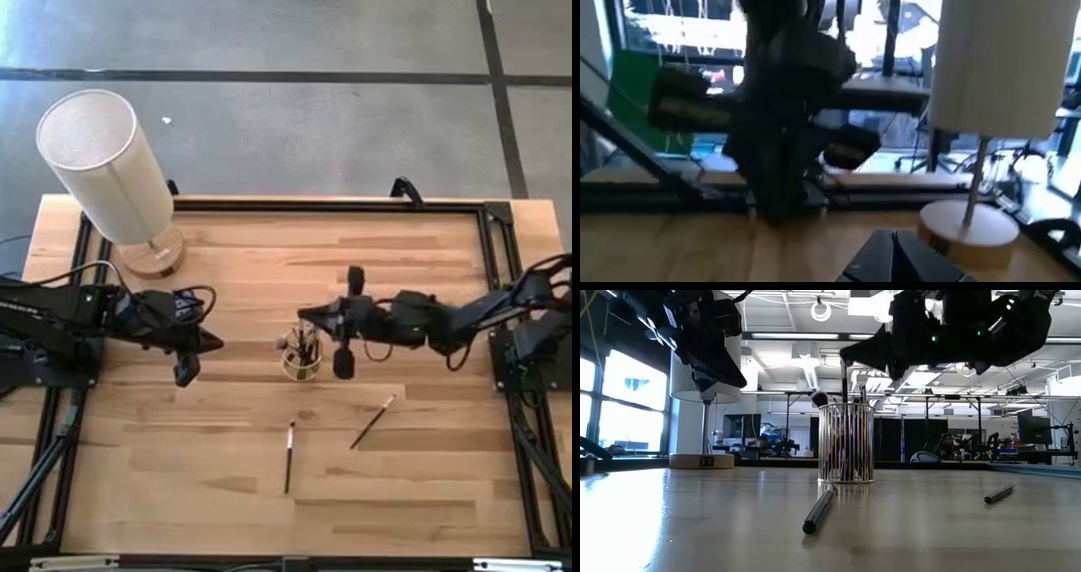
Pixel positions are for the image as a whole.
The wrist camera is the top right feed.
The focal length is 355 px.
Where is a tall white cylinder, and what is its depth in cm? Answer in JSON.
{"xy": [1003, 62], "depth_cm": 38.0}
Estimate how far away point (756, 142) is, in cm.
26.6
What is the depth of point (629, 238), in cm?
45.1
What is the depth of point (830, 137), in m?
0.304
